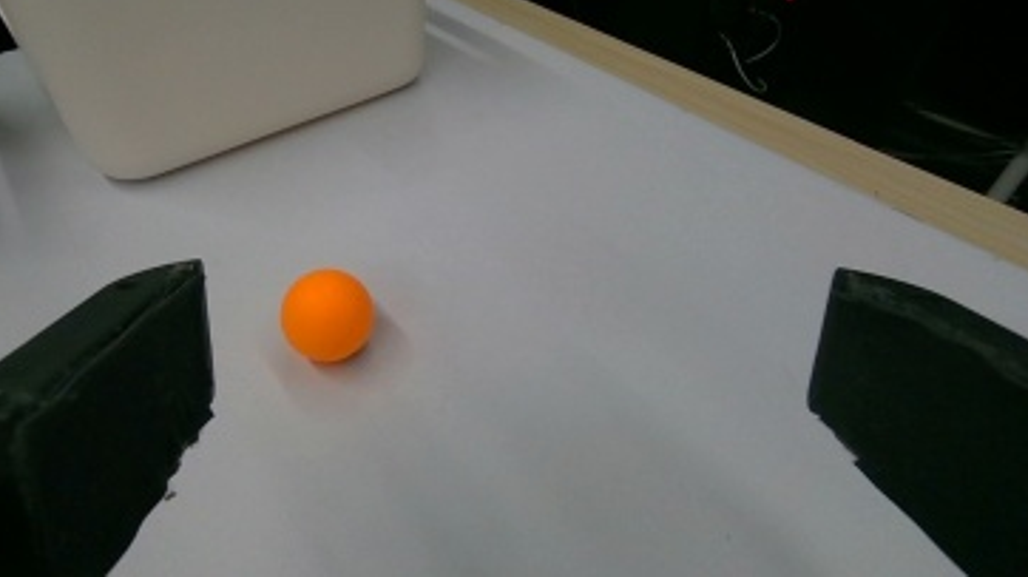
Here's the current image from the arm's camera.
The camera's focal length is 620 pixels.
more distant: the white bin or the small orange ball:
The white bin
breadth of the small orange ball:
38 millimeters
